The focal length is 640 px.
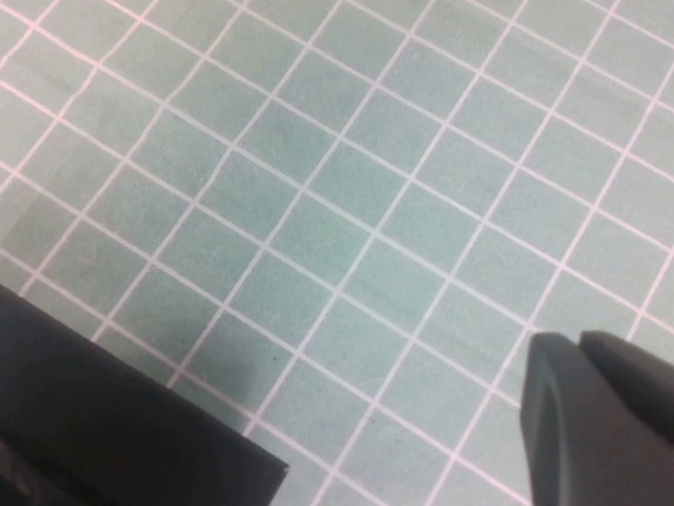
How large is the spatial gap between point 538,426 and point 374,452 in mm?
239

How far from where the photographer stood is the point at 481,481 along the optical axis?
1.092 ft

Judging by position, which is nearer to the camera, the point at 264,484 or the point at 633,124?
the point at 264,484

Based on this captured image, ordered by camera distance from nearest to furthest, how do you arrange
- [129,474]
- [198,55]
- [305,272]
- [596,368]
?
1. [596,368]
2. [129,474]
3. [305,272]
4. [198,55]

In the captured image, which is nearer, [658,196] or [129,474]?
[129,474]

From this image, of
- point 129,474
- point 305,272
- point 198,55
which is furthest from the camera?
point 198,55

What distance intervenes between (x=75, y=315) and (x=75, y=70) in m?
0.157

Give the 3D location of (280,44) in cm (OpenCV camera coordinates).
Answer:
(-3.4, -14.0, 40.5)

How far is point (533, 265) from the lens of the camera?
364mm

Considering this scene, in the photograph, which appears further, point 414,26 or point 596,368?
point 414,26

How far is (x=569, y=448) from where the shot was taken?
7.7 cm

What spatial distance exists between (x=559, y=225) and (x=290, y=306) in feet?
0.532

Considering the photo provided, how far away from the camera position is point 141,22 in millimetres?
411

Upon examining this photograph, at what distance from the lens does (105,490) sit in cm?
32.6

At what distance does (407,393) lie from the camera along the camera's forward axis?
0.345 metres

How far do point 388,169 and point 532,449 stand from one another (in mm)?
283

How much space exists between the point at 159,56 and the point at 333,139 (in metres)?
0.123

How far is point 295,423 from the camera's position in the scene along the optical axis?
34.1 centimetres

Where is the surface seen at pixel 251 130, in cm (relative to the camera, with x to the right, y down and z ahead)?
(-5.1, -8.3, 38.8)

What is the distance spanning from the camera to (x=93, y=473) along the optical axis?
0.329 m

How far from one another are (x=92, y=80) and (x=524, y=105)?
267 mm

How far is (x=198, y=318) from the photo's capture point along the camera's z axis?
35.7 centimetres

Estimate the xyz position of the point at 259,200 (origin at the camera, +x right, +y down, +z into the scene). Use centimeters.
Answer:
(-4.4, -3.9, 37.6)
